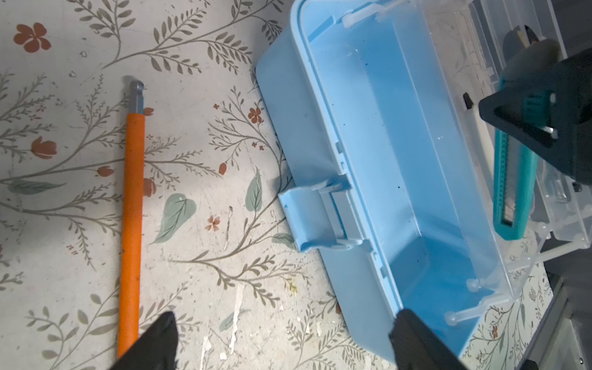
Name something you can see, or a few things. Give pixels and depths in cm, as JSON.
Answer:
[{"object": "light blue box", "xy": [375, 155], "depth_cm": 30.3}, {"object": "orange hex key", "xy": [132, 217], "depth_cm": 16.7}, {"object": "teal utility knife", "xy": [511, 191], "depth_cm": 23.3}]

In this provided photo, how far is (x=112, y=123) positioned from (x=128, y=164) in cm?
2.8

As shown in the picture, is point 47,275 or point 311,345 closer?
point 47,275

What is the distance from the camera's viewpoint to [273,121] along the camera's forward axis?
231 millimetres

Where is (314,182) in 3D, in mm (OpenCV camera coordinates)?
(14, -2, 213)

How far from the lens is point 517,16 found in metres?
0.235

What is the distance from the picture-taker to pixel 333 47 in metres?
0.283

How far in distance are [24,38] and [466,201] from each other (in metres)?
0.315

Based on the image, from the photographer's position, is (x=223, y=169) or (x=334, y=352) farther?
(x=334, y=352)

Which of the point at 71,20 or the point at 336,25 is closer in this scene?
the point at 71,20

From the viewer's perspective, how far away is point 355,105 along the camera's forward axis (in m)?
0.294

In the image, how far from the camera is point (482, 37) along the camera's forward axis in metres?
0.252

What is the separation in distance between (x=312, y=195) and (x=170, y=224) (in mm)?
99

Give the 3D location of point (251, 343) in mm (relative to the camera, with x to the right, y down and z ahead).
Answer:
(-32, 106, 212)

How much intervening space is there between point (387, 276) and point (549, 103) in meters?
0.156

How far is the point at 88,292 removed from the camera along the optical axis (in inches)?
6.29

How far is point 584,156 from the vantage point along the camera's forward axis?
0.163 m

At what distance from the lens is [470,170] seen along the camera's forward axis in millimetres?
222
